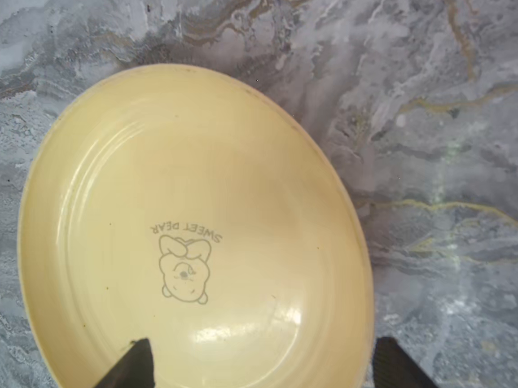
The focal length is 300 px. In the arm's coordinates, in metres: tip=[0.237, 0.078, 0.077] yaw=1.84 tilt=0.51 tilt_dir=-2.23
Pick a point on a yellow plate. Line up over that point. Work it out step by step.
Yellow plate: at (192, 200)
Spot straight below the gripper: (298, 279)
Error right in the image ≈ -0.060 m
Error up in the image ≈ 0.036 m
Image right, in the arm's axes = (cos(yaw), sin(yaw)) = (cos(1.84), sin(1.84)) = (-0.266, 0.964)
Image up, in the arm's axes = (-sin(yaw), cos(yaw)) = (-0.964, -0.266)
Move = error right × image right + error up × image up = -0.060 × (-0.266, 0.964) + 0.036 × (-0.964, -0.266) = (-0.019, -0.067) m
New position = tip + move = (0.237, 0.078) + (-0.019, -0.067) = (0.218, 0.011) m
Length of the move = √((-0.019)² + (-0.067)²) = 0.070 m
Lined up already (within 0.02 m)? 0.070 ≥ 0.02, so no
